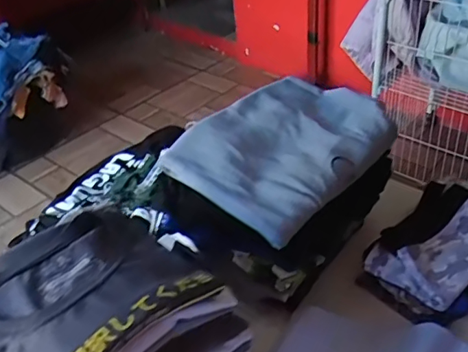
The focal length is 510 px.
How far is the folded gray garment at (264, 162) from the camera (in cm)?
72.0
